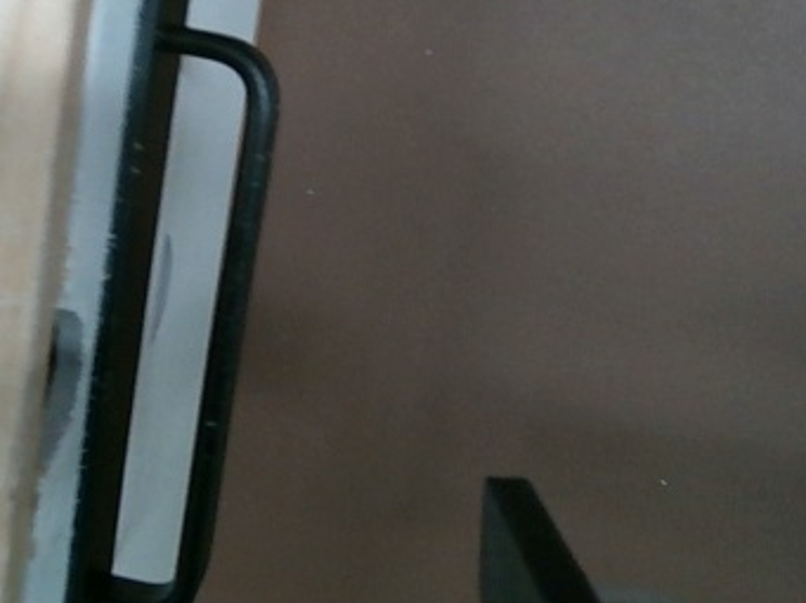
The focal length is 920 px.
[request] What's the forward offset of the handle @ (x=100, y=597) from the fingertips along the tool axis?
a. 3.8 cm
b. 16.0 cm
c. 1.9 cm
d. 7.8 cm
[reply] d
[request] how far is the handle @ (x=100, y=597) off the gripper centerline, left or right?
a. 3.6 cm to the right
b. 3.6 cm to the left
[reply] b
